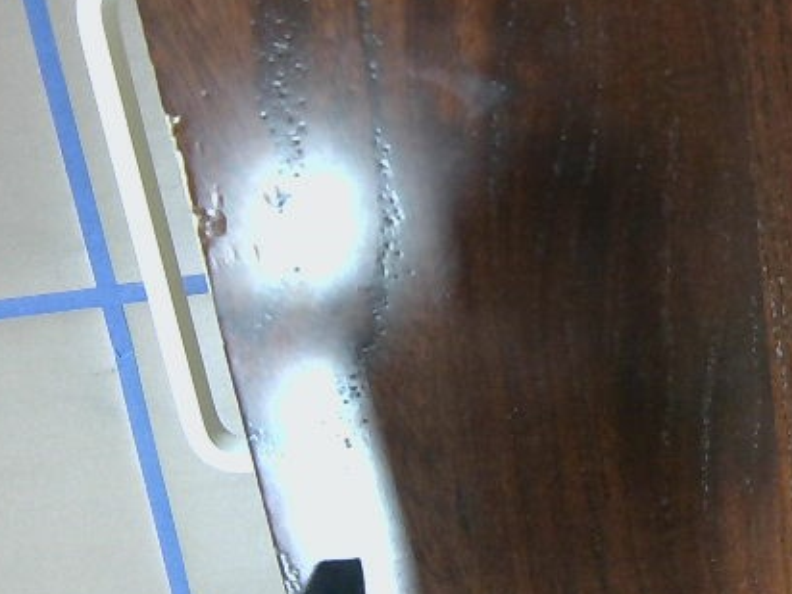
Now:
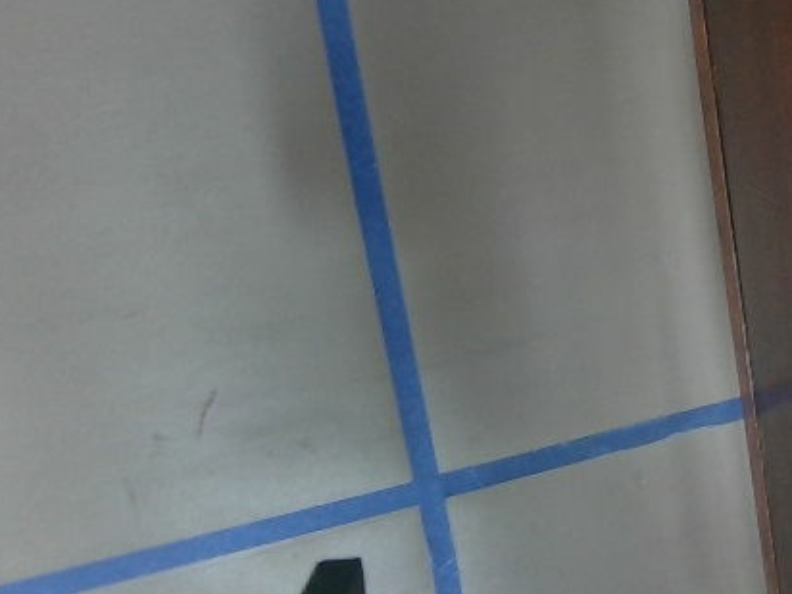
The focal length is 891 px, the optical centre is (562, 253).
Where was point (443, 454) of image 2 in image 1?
[119, 269]
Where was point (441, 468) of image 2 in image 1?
[118, 279]
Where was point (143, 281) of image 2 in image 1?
out of view
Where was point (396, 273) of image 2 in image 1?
[75, 125]
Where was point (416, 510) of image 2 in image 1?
[99, 310]
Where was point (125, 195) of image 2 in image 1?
out of view
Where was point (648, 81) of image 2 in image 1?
out of view
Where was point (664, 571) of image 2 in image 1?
hidden
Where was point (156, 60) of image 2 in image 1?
out of view
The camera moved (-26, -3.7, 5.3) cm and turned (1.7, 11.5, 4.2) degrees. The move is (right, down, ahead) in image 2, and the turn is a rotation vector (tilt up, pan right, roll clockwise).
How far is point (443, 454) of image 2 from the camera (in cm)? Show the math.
Same point in image 1: (119, 269)
Lens distortion: small
With the camera's turn undone = (119, 269) rotated by (-1.7, -11.5, -4.2) degrees = (-129, 344)
Disparity in x = -129 − 443 = -572 px
Pixels from centre = -129 − 562 = -691 px
Depth = (focal length × move right − pixels from centre × move ahead) / disparity = (891 × (-26) − (-691) × 5.3) / (-572) = (-23166 − (-3662.3)) / (-572) = -19503.7 / (-572) = 34.1 cm
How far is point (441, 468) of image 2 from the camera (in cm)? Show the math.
Same point in image 1: (118, 279)
Lens distortion: small
With the camera's turn undone = (118, 279) rotated by (-1.7, -11.5, -4.2) degrees = (-130, 355)
Disparity in x = -130 − 441 = -571 px
Pixels from centre = -130 − 562 = -692 px
Depth = (focal length × move right − pixels from centre × move ahead) / disparity = (891 × (-26) − (-692) × 5.3) / (-571) = (-23166 − (-3667.6)) / (-571) = -19498.4 / (-571) = 34.1 cm
